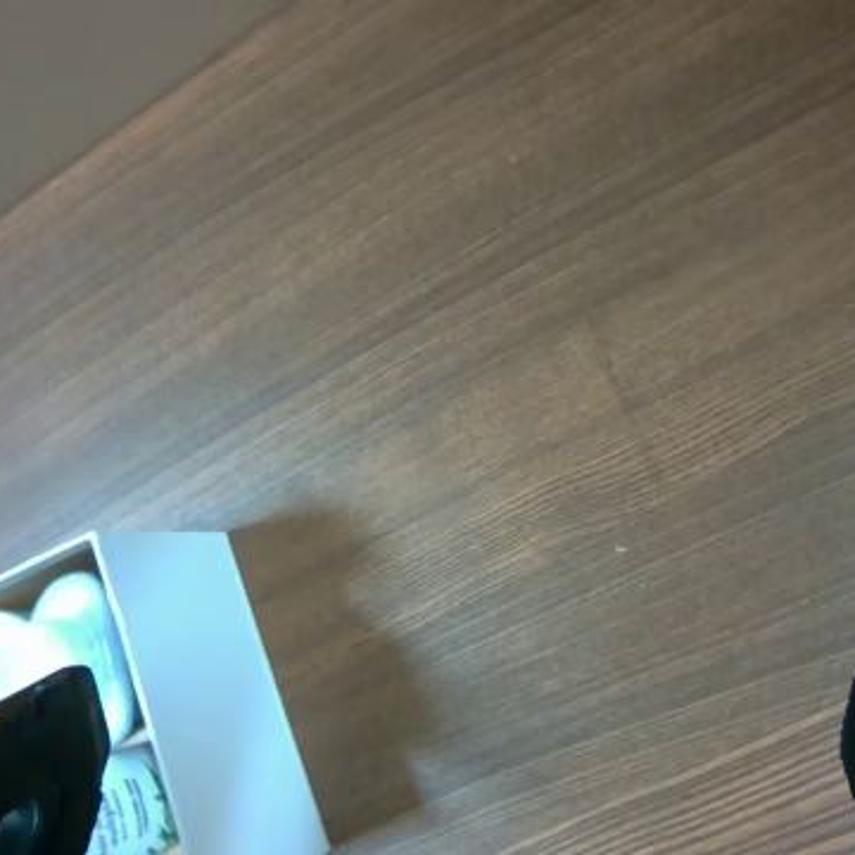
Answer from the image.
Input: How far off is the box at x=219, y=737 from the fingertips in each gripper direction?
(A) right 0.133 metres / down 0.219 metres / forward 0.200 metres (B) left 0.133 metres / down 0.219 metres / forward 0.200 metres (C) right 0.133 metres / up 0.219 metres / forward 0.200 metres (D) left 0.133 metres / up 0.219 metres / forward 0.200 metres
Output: B
